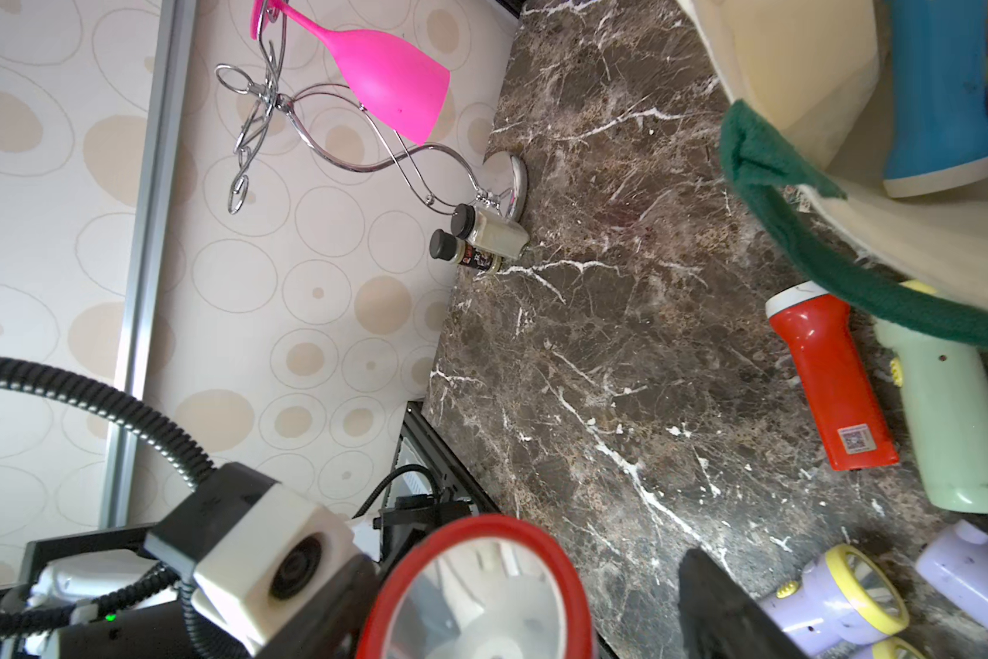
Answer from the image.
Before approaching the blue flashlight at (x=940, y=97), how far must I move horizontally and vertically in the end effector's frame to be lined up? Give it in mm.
right 224, then up 107

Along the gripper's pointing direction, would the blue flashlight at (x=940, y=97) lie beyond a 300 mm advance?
no

